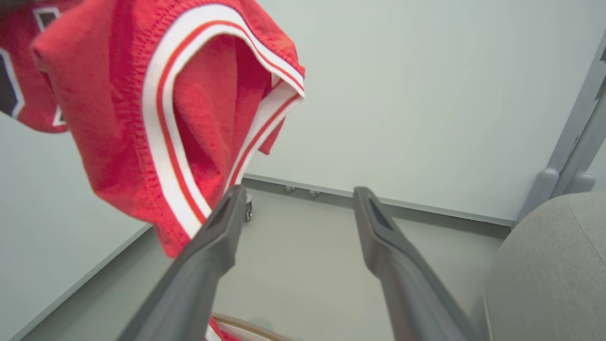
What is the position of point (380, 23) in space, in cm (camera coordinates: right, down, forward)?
(16.7, -31.8, 61.2)

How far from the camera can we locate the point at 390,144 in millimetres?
728

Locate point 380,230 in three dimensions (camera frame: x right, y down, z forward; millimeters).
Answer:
(25, 19, 85)

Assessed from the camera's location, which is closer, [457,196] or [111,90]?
[111,90]

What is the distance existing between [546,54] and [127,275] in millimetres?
1098

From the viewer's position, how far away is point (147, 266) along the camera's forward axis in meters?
0.72

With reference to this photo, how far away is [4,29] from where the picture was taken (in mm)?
111

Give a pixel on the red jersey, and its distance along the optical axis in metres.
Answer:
[119,67], 0.109 metres

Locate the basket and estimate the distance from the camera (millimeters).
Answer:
[278, 340], 395 millimeters

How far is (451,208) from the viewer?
29.45 inches

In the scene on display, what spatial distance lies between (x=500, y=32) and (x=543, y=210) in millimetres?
357

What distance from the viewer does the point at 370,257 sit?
0.287 ft

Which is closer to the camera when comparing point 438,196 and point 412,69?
point 412,69

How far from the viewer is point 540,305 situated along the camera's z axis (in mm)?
311

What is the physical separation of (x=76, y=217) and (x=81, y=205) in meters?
0.03

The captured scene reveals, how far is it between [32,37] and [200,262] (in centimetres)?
13.7

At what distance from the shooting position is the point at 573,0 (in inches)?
19.01

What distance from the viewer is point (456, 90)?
61.9 cm

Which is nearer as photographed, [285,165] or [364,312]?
[364,312]

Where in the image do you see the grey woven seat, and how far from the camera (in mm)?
(566, 282), 296 mm
